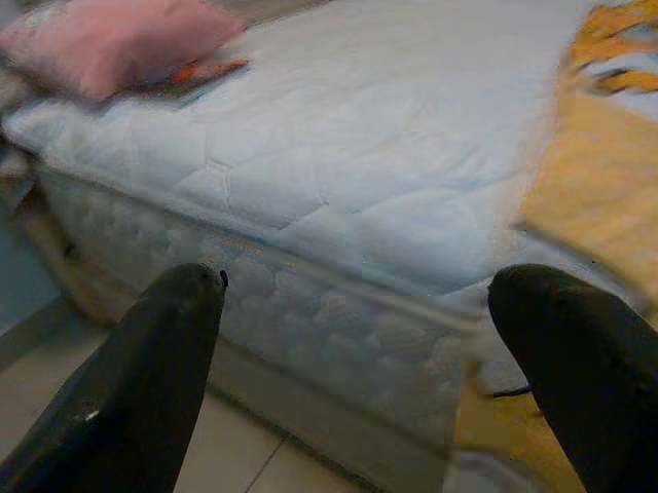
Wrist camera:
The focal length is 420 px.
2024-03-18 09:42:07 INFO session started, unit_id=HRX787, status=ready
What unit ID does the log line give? The unit ID in the log line is HRX787.
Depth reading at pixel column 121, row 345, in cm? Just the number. 6.5
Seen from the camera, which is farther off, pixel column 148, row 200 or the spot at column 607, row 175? pixel column 148, row 200
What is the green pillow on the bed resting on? The pillow is pink, not green; it's on the mattress.
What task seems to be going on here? Possibly making or tidying the bed.
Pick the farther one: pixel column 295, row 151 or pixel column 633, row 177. pixel column 295, row 151
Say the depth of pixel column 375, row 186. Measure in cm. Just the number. 40.6
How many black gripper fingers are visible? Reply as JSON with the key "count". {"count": 2}
